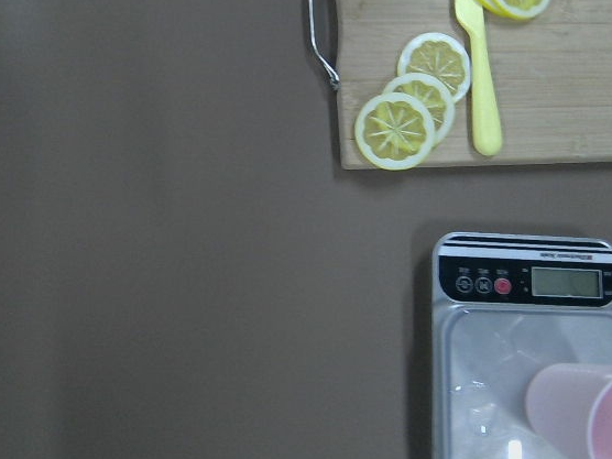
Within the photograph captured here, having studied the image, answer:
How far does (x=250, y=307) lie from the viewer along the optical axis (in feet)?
1.27

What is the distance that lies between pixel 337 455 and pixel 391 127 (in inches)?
9.81

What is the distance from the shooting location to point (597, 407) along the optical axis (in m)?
0.28

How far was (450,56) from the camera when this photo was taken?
0.40 meters

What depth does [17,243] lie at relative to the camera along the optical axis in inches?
14.73

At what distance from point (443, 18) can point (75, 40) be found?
28.6 centimetres

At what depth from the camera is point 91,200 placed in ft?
1.25

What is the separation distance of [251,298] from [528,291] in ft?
0.68

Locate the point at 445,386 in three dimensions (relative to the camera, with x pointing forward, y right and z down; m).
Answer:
(0.362, 0.097, 0.110)

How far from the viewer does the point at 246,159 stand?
0.40 meters

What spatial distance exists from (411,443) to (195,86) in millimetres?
320

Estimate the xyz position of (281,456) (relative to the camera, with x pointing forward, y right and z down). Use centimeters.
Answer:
(38.2, -1.9, 16.9)

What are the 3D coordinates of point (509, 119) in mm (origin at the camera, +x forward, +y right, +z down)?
(401, 157, -85)

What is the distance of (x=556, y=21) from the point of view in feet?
1.35

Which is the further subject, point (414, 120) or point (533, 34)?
point (533, 34)

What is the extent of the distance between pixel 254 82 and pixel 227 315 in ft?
0.60

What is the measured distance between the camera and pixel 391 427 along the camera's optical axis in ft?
1.29

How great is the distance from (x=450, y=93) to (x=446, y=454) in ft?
0.86

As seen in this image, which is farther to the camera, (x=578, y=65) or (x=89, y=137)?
(x=578, y=65)

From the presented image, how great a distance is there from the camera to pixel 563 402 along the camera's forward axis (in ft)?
1.04
